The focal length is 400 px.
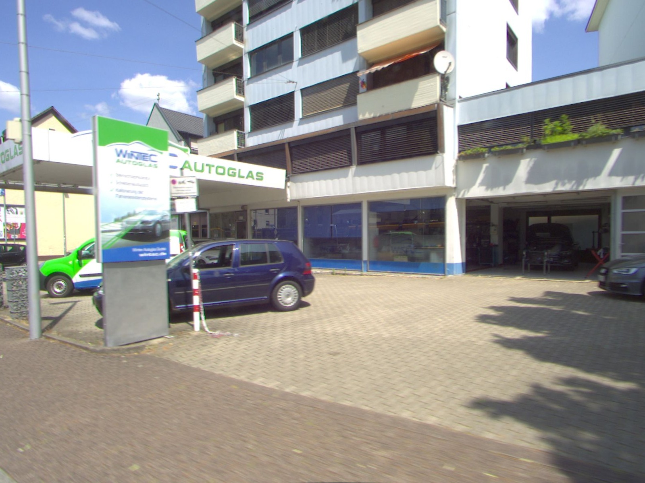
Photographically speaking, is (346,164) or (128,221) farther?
(346,164)

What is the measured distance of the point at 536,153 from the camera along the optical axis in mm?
12071

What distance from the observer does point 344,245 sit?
1727 cm

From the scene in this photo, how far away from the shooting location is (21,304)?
302 inches

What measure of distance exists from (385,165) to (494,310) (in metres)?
8.43

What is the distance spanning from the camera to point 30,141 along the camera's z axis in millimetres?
6215

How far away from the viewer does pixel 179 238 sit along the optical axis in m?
11.7

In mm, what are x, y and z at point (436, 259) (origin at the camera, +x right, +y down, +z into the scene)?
(4218, 656, 14455)

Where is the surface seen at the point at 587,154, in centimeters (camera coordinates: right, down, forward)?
(768, -242, 1119)

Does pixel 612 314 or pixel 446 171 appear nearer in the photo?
pixel 612 314

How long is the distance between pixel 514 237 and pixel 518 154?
10.7 m

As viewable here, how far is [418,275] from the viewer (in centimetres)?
1439

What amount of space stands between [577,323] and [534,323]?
658 mm

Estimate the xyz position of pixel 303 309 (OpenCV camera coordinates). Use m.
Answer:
(-0.37, 1.32, 7.98)

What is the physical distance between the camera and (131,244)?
5.70 m

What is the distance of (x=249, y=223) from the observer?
21.0m

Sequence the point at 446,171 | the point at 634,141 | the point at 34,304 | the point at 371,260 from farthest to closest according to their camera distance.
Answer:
the point at 371,260 > the point at 446,171 > the point at 634,141 > the point at 34,304

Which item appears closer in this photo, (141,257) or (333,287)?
(141,257)

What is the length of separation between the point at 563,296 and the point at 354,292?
4.97m

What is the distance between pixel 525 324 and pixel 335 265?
11.5 metres

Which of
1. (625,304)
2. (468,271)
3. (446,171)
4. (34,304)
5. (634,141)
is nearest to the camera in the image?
(34,304)

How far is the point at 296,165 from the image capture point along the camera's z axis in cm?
1792

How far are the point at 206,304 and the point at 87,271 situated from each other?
239 inches
